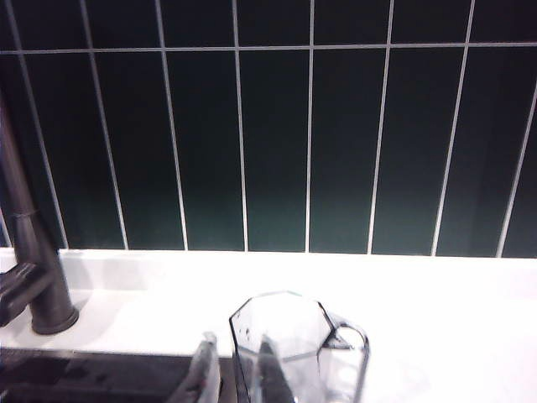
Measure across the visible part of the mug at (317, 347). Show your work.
Physical size ≈ 10.1 cm
Opposite edges: (234, 347), (369, 347)
Apparent size = 369 − 234 = 135 px
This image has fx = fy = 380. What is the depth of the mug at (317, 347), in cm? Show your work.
Depth = focal length × physical size / apparent size = 380 × 10.1 / 135 = 28.4 cm
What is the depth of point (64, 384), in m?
0.356
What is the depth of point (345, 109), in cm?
40.5
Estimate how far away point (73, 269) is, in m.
0.491
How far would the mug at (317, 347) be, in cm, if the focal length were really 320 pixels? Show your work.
Depth = focal length × physical size / apparent size = 320 × 10.1 / 135 = 23.9 cm
